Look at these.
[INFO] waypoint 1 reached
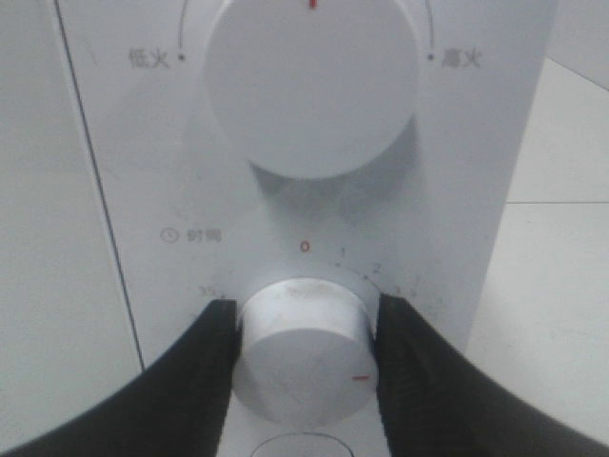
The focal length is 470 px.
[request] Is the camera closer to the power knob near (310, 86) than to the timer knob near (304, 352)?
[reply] Yes
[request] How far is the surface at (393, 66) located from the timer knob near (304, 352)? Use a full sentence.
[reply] A straight line from the surface at (393, 66) to the timer knob near (304, 352) would be 0.067 metres long.
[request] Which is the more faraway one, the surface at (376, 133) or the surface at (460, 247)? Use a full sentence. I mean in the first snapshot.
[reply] Between the surface at (376, 133) and the surface at (460, 247), the object deeper in the scene is the surface at (460, 247).
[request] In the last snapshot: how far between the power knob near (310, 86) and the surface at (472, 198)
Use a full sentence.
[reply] The power knob near (310, 86) and the surface at (472, 198) sit about 0.052 metres from each other.
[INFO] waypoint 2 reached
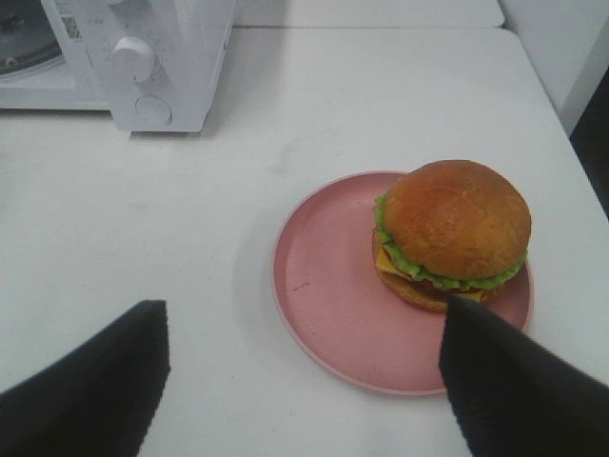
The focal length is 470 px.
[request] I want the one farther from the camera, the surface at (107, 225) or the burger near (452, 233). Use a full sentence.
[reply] Between the surface at (107, 225) and the burger near (452, 233), the greater distance from the camera belongs to the surface at (107, 225).
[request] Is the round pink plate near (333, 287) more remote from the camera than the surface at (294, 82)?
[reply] No
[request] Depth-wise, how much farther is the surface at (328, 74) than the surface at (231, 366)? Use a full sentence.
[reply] Along the viewing axis, the surface at (328, 74) lies beyond the surface at (231, 366) by 0.243 metres.
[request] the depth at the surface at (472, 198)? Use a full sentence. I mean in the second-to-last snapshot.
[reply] Seen from the camera, the surface at (472, 198) lies at a depth of 0.111 metres.
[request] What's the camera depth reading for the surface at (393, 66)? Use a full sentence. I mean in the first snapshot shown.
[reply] Measured from the camera, the surface at (393, 66) is 0.078 metres away.
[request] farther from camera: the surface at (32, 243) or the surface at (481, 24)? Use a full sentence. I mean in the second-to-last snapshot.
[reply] Between the surface at (481, 24) and the surface at (32, 243), the one that lies farther from the camera is the surface at (32, 243).
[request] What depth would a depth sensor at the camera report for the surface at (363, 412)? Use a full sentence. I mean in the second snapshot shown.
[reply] From the lens, the surface at (363, 412) is about 0.342 metres away.
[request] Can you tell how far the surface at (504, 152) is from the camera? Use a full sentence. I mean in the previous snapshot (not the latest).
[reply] The surface at (504, 152) lies at roughly 0.105 metres from the camera.
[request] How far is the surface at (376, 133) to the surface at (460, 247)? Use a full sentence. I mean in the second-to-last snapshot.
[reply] The surface at (376, 133) and the surface at (460, 247) are 0.048 metres apart.
